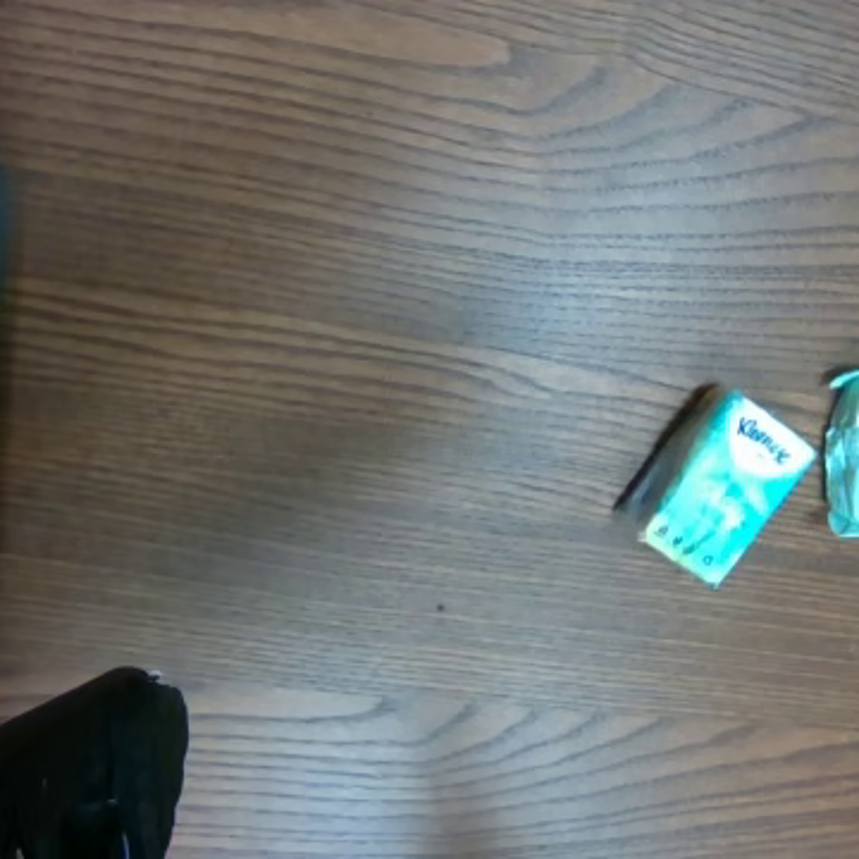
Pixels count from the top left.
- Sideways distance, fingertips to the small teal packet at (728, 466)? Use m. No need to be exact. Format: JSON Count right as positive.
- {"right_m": 0.08}
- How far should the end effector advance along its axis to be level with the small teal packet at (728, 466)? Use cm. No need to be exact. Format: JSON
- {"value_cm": 21}
